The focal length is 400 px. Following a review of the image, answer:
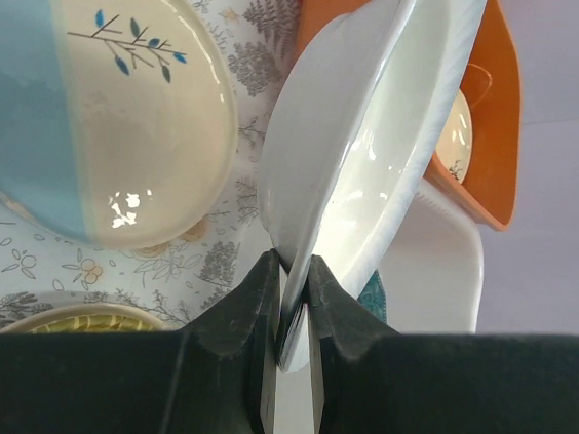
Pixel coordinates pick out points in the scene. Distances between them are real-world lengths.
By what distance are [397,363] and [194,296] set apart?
0.334 metres

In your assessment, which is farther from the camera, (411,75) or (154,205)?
(154,205)

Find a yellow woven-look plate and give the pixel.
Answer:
[78, 323]

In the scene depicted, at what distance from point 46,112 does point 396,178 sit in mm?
219

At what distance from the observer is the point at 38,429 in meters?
0.029

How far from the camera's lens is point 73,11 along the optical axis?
26.2 cm

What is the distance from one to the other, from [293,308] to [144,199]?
213 mm

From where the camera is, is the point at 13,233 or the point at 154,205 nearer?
the point at 13,233

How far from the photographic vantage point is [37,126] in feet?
0.815

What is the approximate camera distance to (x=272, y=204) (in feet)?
0.480

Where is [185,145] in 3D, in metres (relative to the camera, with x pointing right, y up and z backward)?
(-0.085, 0.059, -0.330)

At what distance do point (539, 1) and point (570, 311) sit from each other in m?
0.570

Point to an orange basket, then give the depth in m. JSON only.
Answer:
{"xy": [496, 86], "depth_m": 0.610}

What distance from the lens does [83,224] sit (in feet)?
0.885

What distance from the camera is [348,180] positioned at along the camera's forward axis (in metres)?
0.222

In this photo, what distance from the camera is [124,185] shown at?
291mm

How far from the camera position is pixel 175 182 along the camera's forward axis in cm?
32.3

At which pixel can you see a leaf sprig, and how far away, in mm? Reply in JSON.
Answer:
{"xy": [120, 44], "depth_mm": 286}

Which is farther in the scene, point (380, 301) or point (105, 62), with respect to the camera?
point (380, 301)

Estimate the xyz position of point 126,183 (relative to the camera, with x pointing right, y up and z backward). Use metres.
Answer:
(-0.118, 0.025, -0.293)
